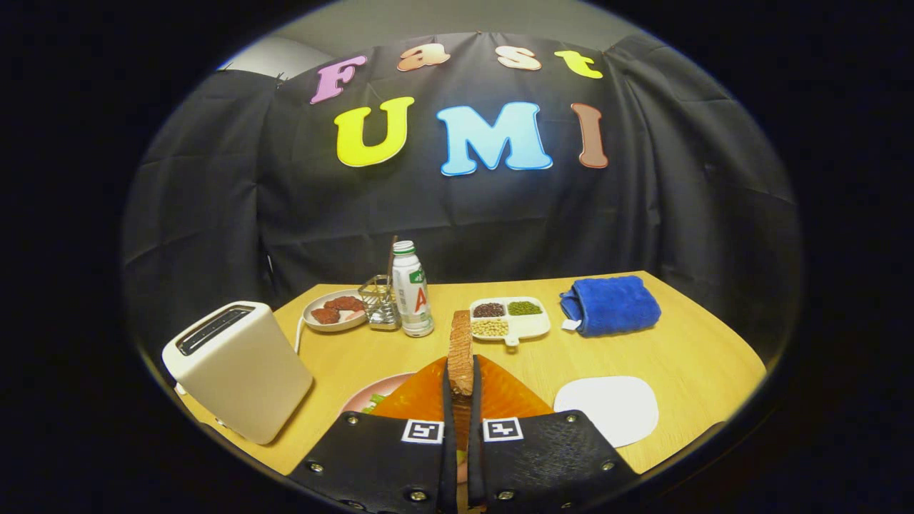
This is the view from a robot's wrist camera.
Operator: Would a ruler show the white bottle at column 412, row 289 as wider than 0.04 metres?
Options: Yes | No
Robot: Yes
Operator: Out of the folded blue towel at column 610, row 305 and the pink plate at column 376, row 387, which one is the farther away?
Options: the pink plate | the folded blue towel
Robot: the folded blue towel
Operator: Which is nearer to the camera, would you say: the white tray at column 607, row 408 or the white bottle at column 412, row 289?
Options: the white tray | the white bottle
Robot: the white tray
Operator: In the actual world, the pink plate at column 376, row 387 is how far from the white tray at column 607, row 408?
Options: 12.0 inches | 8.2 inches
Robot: 12.0 inches
